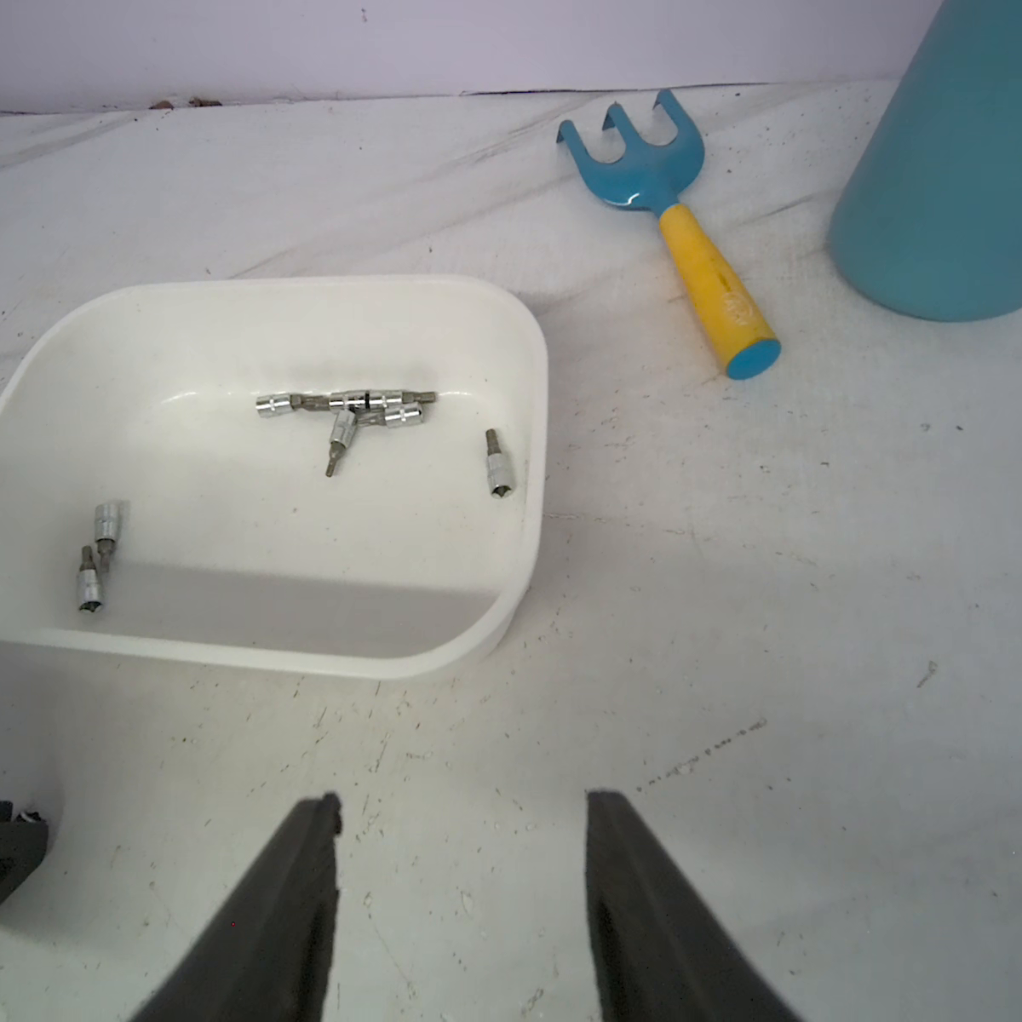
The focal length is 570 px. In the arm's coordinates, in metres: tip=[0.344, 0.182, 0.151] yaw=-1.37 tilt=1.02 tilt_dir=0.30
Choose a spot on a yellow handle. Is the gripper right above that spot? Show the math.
Yellow handle: at (744, 342)
Going straight down, the gripper lands at: (513, 852)
Gap right in the image ≈ 0.118 m
Gap up in the image ≈ 0.190 m
Image right, in the arm's axes = (cos(yaw), sin(yaw)) = (cos(-1.37), sin(-1.37)) = (0.199, -0.980)
Image up, in the arm's axes = (-sin(yaw), cos(yaw)) = (0.980, 0.199)
Move = gap right × image right + gap up × image up = 0.118 × (0.199, -0.980) + 0.190 × (0.980, 0.199) = (0.210, -0.078) m
Target = tip + move = (0.344, 0.182) + (0.210, -0.078) = (0.554, 0.104) m
Distance to move = √(0.210² + (-0.078)²) = 0.224 m
Lined up (within 0.02 m)? 0.224 ≥ 0.02, so no
